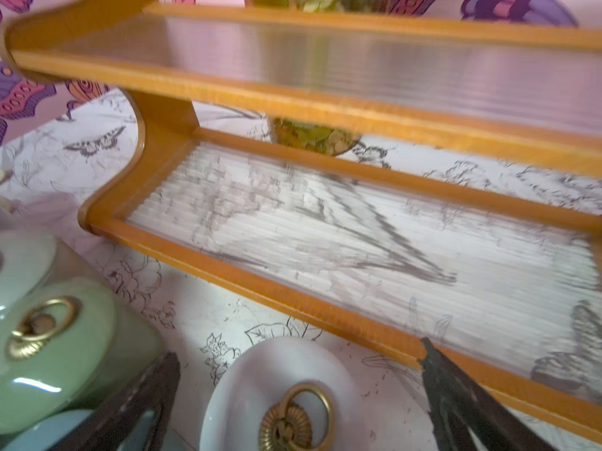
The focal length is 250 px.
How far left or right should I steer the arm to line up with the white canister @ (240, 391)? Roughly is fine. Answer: 3 cm left, roughly.
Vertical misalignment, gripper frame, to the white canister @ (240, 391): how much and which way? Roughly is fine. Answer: I'd say 3 cm down.
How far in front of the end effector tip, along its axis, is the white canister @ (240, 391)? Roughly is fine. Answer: 1 cm forward.
